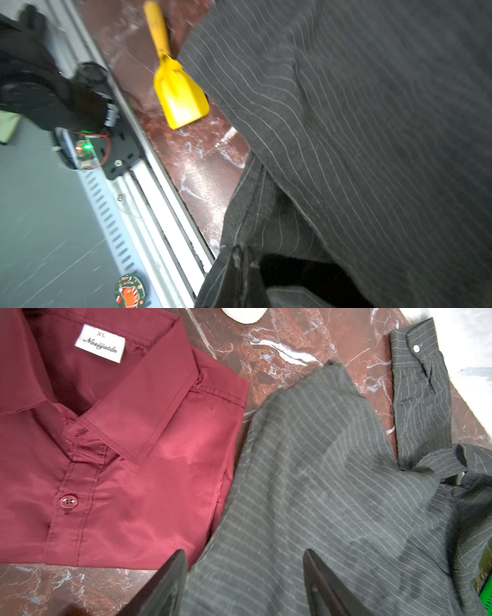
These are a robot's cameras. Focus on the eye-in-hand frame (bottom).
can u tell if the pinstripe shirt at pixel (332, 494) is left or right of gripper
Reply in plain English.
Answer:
The pinstripe shirt at pixel (332, 494) lies to the gripper's right.
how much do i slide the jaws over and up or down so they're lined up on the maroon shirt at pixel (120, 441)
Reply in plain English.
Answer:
Getting the TCP in line with the maroon shirt at pixel (120, 441) takes 4.3in to the left and 1.3in up.
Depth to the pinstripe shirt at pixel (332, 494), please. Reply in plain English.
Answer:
The image puts the pinstripe shirt at pixel (332, 494) at a depth of 10.3in.
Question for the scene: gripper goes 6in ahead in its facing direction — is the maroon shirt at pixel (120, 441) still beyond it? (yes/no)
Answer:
no
